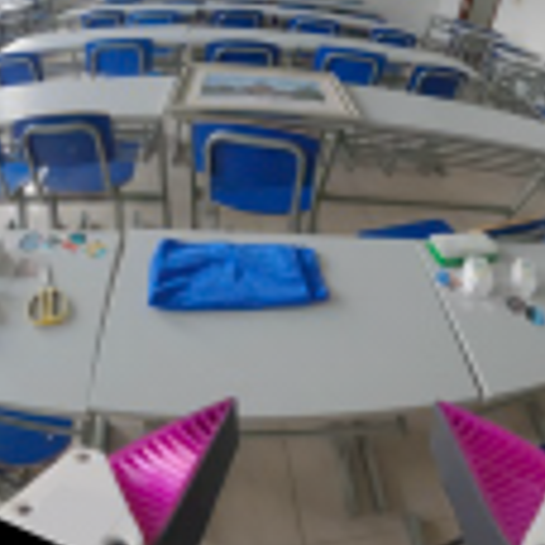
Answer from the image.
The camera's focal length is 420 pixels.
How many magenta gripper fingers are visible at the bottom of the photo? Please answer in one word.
Two
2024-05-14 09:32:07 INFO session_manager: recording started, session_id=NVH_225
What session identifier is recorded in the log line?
The session identifier recorded in the log line is NVH_225.
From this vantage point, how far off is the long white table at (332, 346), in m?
0.657 metres.
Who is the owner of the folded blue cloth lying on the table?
The photo does not show who owns the blue cloth, so I cannot tell.
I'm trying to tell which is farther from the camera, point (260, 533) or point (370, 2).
Point (370, 2).
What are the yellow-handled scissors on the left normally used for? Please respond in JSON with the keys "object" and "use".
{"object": "scissors", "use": "cutting materials such as paper or fabric"}
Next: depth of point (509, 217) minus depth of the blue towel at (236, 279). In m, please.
1.404 metres.
